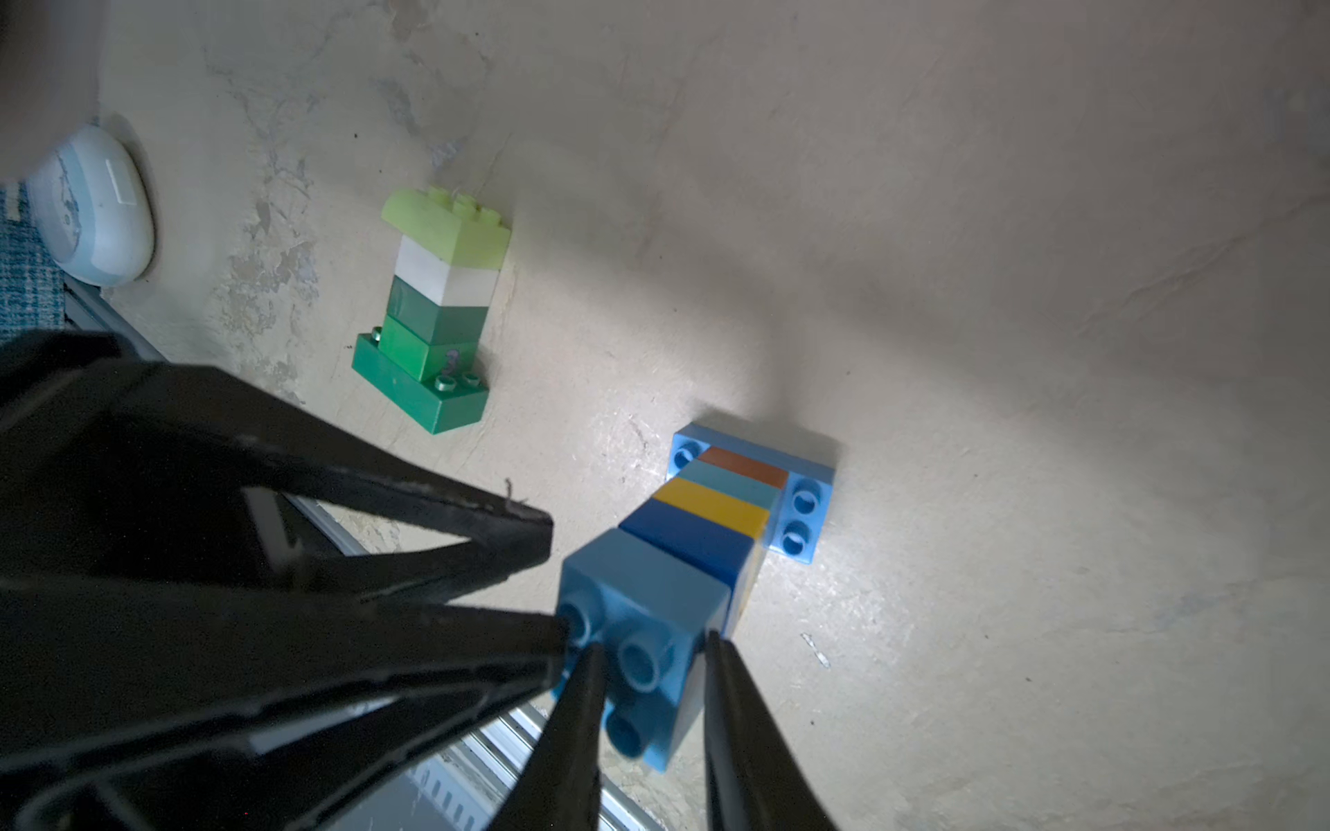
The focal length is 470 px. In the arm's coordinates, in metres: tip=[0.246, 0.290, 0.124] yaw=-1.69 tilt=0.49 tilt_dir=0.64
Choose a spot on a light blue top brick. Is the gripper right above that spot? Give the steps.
Light blue top brick: pixel (648, 597)
Going straight down, the gripper lands at: (660, 678)
Error right in the picture ≈ 0.000 m
Error up in the picture ≈ 0.019 m
Picture right, in the arm's axes = (cos(yaw), sin(yaw)) = (cos(-1.69), sin(-1.69)) = (-0.119, -0.993)
Picture up, in the arm's axes = (-sin(yaw), cos(yaw)) = (0.993, -0.119)
Move = error right × picture right + error up × picture up = 0.000 × (-0.119, -0.993) + 0.019 × (0.993, -0.119) = (0.019, -0.002) m
New position = tip + move = (0.246, 0.290) + (0.019, -0.002) = (0.265, 0.288) m
Length of the move = √(0.019² + (-0.002)²) = 0.019 m
Lined up (within 0.02 m)? 0.019 < 0.02, so yes
